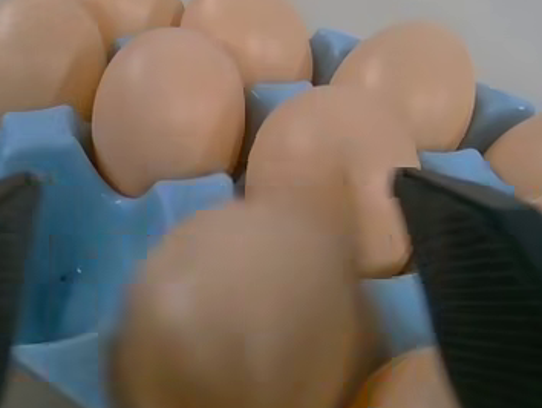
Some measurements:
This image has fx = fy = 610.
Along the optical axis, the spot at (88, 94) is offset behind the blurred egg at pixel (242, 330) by 79 mm.
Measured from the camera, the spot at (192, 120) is 168 mm away.
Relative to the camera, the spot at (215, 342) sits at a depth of 101 mm.
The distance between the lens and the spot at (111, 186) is 172 mm.
